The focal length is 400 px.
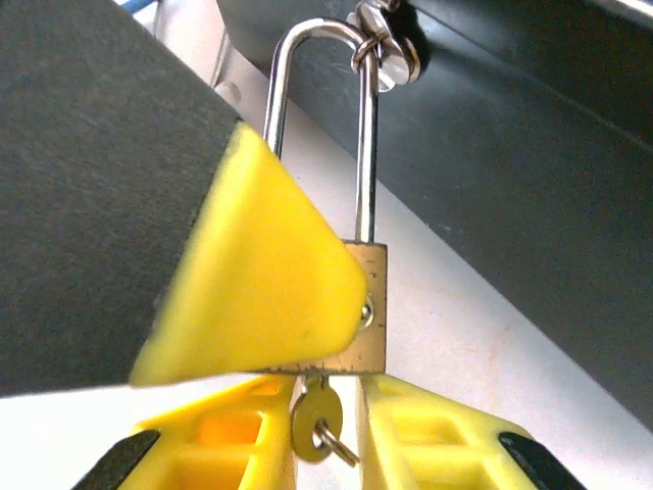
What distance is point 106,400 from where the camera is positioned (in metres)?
0.161

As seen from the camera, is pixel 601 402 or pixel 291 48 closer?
pixel 291 48

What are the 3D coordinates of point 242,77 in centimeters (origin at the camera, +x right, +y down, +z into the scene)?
(-4.4, -9.1, 21.5)

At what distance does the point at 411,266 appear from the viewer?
0.156m

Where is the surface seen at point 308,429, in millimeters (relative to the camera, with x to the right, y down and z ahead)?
(-3, 36, 79)

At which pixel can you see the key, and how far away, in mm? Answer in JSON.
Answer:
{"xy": [313, 419], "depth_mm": 79}

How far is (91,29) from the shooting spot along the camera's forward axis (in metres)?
0.048

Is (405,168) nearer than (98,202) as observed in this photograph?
No

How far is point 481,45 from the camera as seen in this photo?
0.276 feet

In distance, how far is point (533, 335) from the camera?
13.7 centimetres

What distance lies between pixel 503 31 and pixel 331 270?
5.9cm

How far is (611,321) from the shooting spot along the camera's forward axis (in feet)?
0.319

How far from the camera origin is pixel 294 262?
0.060 m

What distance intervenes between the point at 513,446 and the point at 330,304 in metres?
0.035

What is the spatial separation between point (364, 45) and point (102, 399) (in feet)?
0.536

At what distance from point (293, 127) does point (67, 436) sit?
164 mm

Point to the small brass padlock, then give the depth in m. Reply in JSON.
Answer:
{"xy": [371, 306], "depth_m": 0.079}

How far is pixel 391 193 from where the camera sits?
0.560ft

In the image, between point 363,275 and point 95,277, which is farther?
point 363,275
